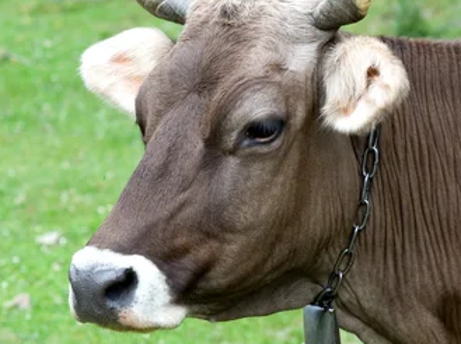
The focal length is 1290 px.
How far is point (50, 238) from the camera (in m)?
11.98
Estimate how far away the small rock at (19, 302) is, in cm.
1040.2
